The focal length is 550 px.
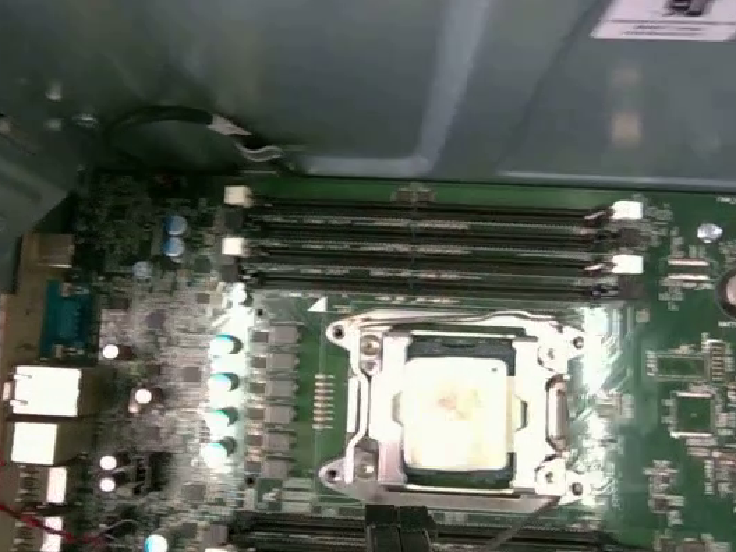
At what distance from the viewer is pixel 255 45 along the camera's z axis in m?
0.142

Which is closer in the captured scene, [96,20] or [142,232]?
[96,20]

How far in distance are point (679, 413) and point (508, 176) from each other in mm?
114

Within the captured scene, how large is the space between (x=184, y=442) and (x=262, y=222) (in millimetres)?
92

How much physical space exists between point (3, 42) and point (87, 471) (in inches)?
6.17

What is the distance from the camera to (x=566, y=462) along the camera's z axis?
0.210 metres

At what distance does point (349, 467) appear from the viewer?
0.684 ft

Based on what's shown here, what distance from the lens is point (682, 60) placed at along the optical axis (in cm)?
13.6

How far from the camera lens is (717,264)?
0.727 feet

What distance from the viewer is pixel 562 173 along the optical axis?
0.713ft

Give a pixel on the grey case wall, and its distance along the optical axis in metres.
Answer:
(328, 49), 0.143 metres

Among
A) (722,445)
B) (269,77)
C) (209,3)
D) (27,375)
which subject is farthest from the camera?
(722,445)

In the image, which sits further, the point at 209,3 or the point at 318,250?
the point at 318,250

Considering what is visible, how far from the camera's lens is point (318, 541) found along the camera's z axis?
20.6 centimetres

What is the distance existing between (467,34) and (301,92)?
2.24 inches

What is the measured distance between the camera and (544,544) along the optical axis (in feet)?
0.669

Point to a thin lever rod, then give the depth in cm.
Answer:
(523,522), 20.7 cm

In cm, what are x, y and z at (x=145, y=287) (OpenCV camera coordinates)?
(-9.1, 0.5, 22.2)

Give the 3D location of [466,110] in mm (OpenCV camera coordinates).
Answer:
(29, -49, 167)

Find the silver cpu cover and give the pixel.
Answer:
[377,406]
